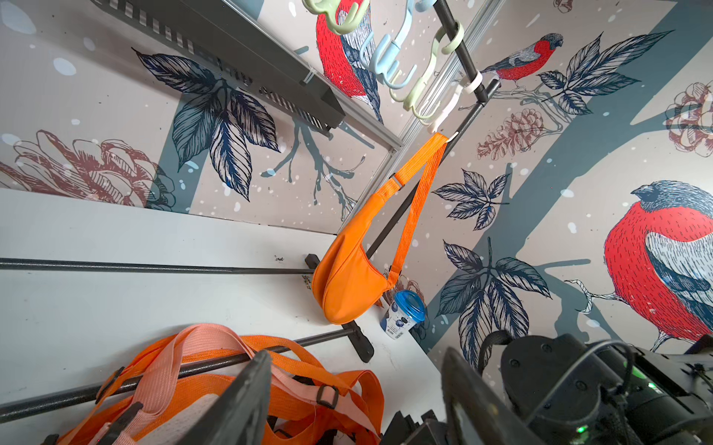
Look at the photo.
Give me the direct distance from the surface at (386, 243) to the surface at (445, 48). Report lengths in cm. 64.5 cm.
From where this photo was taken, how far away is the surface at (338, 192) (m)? 0.936 m.
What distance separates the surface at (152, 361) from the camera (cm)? 32.0 cm.
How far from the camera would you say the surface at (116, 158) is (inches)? 19.6 in.
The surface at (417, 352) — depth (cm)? 71.2 cm.
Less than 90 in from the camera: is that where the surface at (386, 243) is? Yes.
